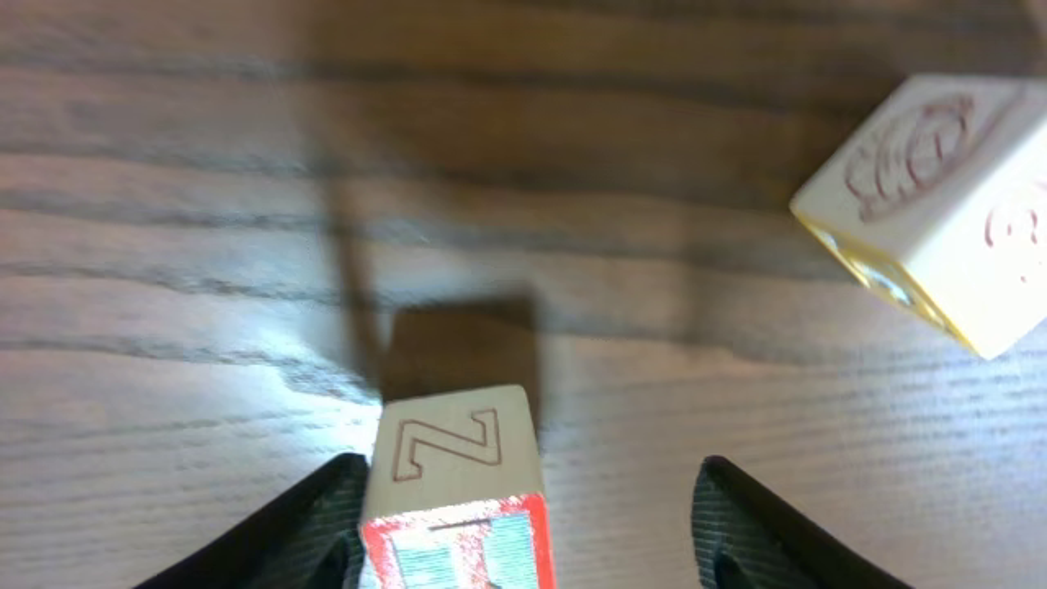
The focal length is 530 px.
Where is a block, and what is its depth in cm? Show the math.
Pixel: (455, 514)
Edge pixels: (365, 504), (543, 485)
Apparent size = √((543 - 365)² + (504 - 485)²) = 179 px
Real size ≈ 2.9 cm
Depth = focal length · real size / apparent size = 530 · 2.9 / 179 = 8.6 cm
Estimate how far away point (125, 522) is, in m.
0.114
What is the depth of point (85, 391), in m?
0.100
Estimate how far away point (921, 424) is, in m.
0.132
